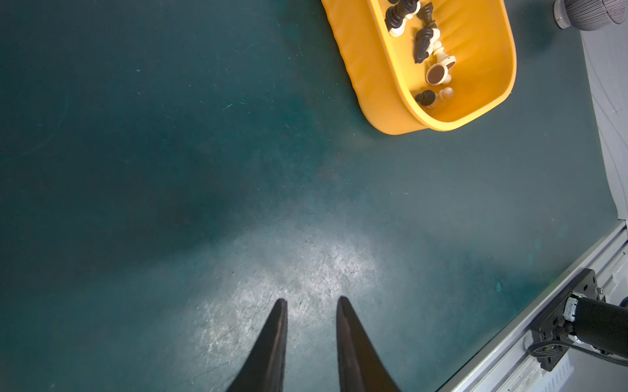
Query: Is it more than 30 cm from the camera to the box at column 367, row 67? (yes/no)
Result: no
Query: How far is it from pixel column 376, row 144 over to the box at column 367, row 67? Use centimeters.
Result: 6.8 cm
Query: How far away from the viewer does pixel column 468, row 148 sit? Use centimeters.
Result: 28.1 cm
